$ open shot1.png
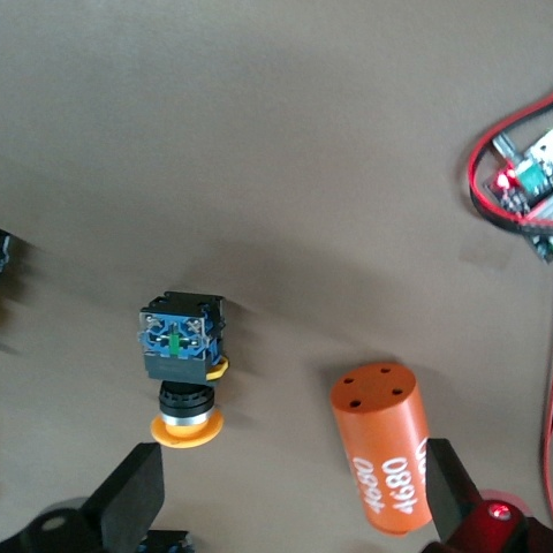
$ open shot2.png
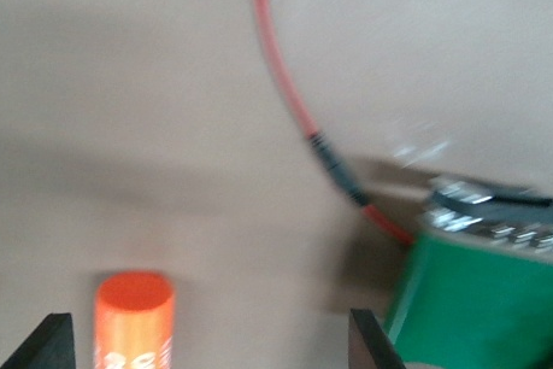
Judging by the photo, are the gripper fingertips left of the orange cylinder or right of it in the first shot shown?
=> left
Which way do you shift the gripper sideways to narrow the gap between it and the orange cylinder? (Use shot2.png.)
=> left
